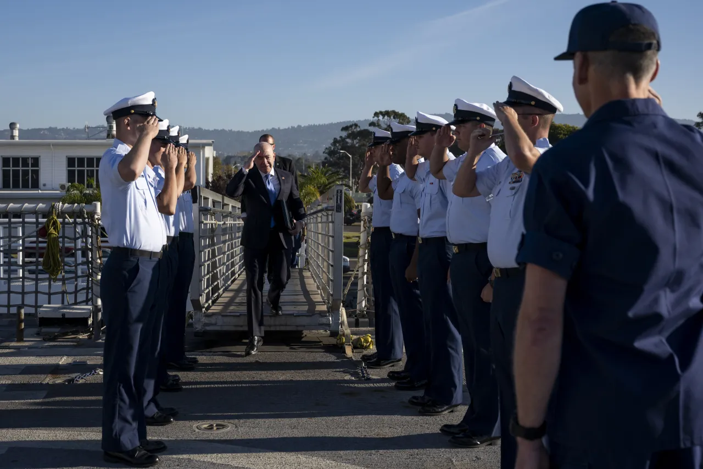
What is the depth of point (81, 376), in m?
6.64
